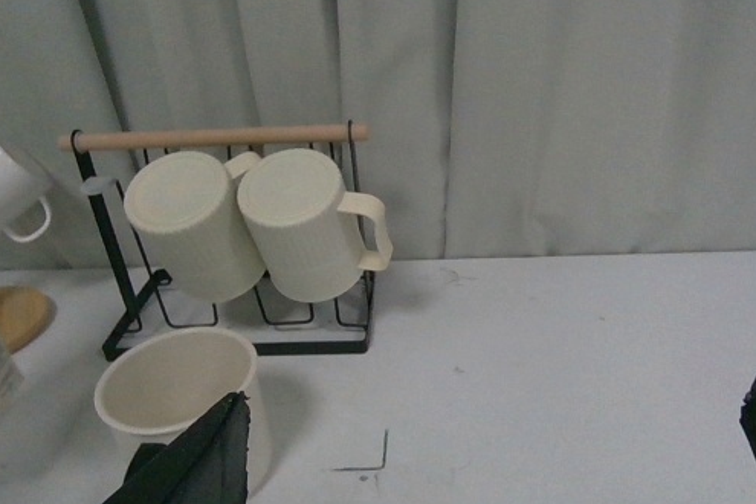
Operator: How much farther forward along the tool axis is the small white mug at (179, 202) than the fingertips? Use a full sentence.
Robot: The axial distance from the jaws to the small white mug at (179, 202) is 30.4 centimeters.
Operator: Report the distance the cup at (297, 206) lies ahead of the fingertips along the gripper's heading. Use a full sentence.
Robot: For the fingertips to be even with the cup at (297, 206), the arm must advance 29.9 centimeters.
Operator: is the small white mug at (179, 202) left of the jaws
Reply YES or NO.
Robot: YES
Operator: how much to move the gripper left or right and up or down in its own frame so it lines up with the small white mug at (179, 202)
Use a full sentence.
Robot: Move the gripper 17.6 centimeters to the left and 10.5 centimeters down.
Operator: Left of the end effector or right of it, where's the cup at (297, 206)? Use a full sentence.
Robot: Relative to the end effector, the cup at (297, 206) falls on the left.
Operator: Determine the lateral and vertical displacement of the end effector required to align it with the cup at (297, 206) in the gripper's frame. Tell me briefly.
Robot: It's 9.4 centimeters to the left and 10.6 centimeters down.
